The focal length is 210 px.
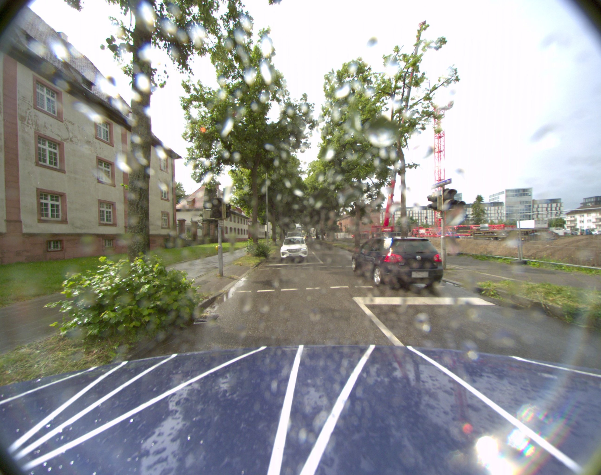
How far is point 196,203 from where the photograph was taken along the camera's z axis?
44.6 m

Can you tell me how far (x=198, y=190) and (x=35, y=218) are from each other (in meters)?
36.9

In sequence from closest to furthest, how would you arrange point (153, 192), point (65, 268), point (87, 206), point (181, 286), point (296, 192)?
point (181, 286)
point (65, 268)
point (87, 206)
point (153, 192)
point (296, 192)

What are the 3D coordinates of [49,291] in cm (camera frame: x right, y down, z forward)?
(-698, 142, 585)

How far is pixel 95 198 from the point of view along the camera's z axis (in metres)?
15.9

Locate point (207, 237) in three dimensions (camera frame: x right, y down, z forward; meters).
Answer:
(-15.85, -0.44, 35.64)

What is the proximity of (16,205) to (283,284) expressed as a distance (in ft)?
51.6

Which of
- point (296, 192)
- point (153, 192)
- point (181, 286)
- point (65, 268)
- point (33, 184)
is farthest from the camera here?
point (296, 192)

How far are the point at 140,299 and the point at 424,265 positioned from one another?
524cm

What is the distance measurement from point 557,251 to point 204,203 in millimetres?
51228

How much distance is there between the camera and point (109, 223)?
56.7ft

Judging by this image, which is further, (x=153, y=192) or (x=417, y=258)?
(x=153, y=192)

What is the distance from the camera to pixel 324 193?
3009 centimetres

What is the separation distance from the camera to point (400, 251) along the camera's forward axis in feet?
16.3

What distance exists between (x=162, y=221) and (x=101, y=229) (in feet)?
25.0

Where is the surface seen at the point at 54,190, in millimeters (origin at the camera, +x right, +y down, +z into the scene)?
(-15471, -3053, 13190)

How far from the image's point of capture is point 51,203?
13177 mm

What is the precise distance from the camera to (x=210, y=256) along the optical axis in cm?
1517

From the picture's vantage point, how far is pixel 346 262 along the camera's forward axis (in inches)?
485

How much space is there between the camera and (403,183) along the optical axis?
36.5 feet

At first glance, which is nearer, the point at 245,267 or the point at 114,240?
the point at 245,267

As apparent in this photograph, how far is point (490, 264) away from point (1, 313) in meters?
15.2

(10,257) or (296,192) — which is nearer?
(10,257)
